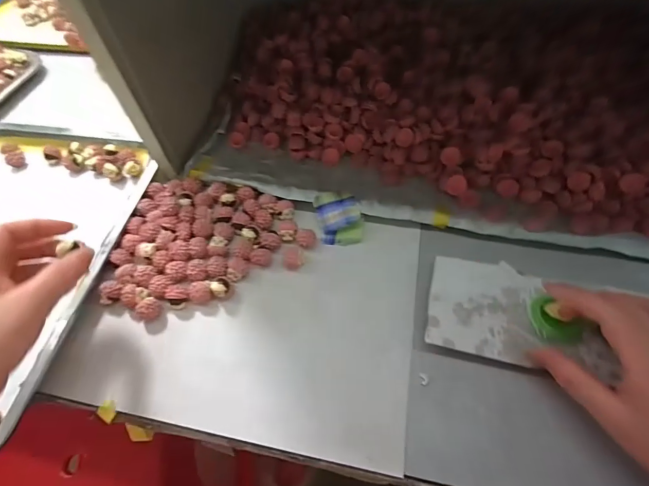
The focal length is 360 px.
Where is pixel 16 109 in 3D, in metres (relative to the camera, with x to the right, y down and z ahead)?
(-0.434, -0.187, 0.496)

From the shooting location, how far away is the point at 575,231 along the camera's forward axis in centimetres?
33.9

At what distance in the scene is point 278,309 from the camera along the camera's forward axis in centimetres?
32.3

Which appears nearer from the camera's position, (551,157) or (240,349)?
(240,349)

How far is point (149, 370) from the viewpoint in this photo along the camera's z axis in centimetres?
30.3

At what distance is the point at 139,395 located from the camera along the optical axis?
292 mm

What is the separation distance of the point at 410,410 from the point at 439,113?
29.4cm

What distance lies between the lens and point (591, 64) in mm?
391

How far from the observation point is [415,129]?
382mm

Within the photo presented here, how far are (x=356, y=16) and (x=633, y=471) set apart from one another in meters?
0.531

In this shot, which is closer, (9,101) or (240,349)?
(240,349)

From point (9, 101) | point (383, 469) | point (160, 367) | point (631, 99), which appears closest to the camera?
point (383, 469)

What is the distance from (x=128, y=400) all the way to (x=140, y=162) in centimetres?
26.3

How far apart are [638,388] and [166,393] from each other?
0.336m

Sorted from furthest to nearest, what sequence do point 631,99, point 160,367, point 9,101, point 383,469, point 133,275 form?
point 9,101, point 631,99, point 133,275, point 160,367, point 383,469

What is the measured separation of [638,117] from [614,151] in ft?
0.175

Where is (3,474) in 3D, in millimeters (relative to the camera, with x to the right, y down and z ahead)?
(-463, 335, 510)

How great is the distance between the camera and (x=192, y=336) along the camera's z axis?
316mm

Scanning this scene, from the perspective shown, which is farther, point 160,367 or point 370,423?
point 160,367

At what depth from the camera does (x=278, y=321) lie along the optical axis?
1.045 feet

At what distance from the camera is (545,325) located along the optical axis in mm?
289

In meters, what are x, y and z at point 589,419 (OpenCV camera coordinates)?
(0.186, 0.125, 0.254)

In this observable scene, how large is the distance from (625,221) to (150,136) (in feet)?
1.537
